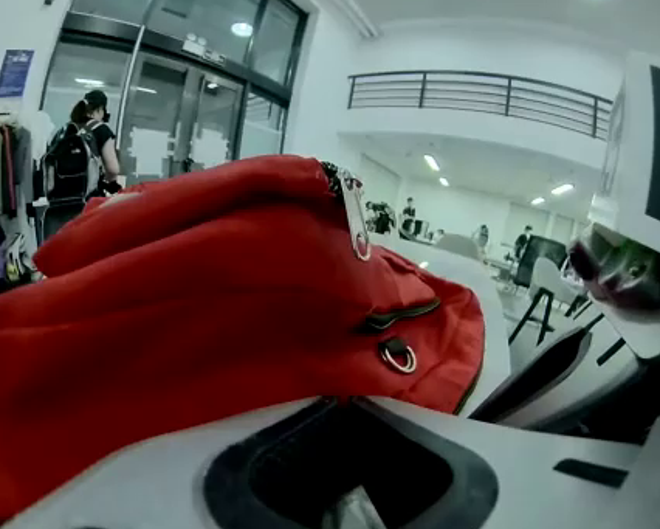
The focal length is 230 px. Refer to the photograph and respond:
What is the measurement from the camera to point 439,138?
3.65 m

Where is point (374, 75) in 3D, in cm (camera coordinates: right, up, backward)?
(82.7, 376.7, -394.9)

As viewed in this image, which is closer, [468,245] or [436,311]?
[436,311]

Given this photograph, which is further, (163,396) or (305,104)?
(305,104)

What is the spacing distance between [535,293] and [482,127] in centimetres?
328.3

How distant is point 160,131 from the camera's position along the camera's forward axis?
2.32 meters

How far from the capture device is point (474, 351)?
17.6cm

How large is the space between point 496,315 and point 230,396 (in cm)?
37.8

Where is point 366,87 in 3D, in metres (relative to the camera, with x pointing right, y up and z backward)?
(0.693, 3.580, -4.128)

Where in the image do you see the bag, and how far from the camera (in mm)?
(186,306), 92 mm

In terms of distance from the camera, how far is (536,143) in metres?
2.68

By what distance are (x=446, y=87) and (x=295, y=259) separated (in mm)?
4932

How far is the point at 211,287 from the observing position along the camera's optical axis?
0.314ft

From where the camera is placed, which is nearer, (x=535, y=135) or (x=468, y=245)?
(x=468, y=245)

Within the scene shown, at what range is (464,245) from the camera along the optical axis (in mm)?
1443

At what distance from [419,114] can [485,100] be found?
116.1 centimetres

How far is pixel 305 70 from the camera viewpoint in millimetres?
3397

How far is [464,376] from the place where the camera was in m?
0.15
